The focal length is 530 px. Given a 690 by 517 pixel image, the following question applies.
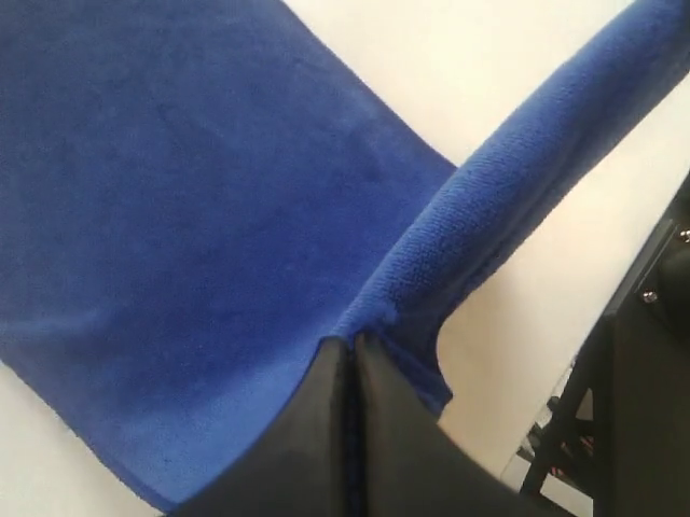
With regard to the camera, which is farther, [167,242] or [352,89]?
[352,89]

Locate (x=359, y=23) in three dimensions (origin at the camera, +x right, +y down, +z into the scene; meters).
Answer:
(0.013, -0.166, 0.417)

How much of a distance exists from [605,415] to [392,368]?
36.1cm

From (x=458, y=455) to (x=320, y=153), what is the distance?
0.974ft

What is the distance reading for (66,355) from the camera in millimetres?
279

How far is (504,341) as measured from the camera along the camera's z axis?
35.9 cm

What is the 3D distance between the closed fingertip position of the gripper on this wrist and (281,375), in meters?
0.189

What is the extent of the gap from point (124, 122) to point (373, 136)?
162mm

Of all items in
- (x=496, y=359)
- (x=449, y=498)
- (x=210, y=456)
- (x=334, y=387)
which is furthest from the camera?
(x=496, y=359)

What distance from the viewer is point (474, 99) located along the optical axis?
0.421 meters

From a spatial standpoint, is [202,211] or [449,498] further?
[202,211]

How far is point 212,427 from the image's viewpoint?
282mm

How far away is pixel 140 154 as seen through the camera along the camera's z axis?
0.324 m

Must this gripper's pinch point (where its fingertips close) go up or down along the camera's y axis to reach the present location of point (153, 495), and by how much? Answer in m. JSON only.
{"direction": "down", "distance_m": 0.098}

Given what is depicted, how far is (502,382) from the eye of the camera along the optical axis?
1.146 feet

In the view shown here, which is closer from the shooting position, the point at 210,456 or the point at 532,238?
the point at 210,456

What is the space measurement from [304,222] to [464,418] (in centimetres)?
15.9

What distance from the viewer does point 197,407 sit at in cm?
28.7

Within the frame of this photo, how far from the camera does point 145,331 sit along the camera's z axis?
293 mm

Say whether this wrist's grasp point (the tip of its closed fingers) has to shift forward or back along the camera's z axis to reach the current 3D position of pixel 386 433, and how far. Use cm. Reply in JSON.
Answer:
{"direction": "back", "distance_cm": 4.1}

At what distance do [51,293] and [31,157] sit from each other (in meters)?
0.081

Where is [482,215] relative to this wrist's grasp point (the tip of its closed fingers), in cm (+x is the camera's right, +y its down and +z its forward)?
(3.6, -3.7, 2.4)

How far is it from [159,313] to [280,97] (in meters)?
0.164

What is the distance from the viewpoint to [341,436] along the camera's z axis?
8.3cm

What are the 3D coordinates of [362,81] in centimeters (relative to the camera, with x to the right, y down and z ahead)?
(1.5, -11.5, 39.7)

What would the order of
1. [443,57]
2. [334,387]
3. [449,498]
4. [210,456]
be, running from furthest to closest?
[443,57] > [210,456] > [334,387] > [449,498]

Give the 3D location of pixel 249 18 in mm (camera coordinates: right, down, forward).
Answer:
(-66, -153, 379)
